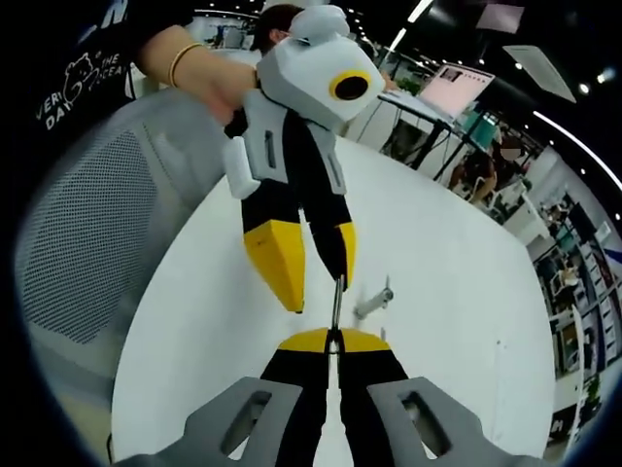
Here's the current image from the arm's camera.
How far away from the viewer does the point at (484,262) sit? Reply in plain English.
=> The point at (484,262) has a depth from the camera of 39.7 centimeters.
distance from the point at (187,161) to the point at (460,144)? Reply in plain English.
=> The point at (187,161) and the point at (460,144) are 188.9 centimeters apart.
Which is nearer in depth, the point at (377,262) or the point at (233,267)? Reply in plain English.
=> Of the point at (377,262) and the point at (233,267), the shallower in depth is the point at (233,267).
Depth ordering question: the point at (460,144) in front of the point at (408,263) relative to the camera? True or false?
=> False.
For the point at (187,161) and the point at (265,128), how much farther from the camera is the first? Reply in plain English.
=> The extra depth of the point at (187,161) over the point at (265,128) is 15.4 centimeters.
